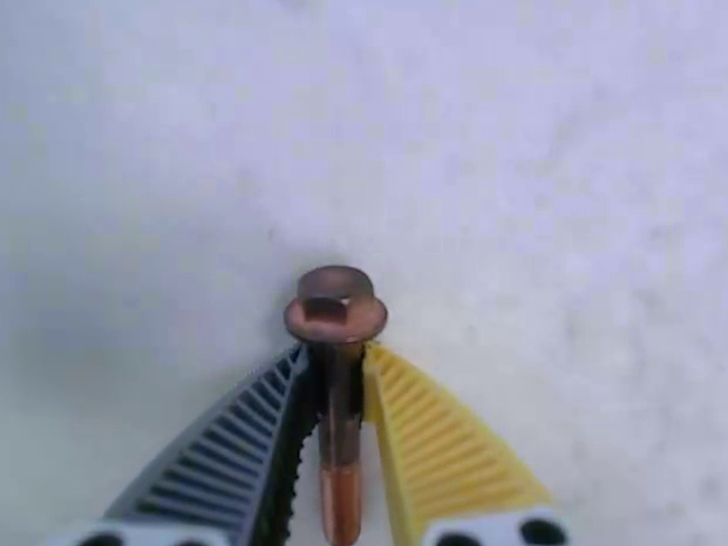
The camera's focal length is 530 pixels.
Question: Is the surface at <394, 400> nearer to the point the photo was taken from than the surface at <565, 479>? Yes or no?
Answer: yes

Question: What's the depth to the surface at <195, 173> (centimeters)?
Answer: 12.1 centimeters

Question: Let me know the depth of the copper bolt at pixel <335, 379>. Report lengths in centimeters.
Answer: 11.6 centimeters

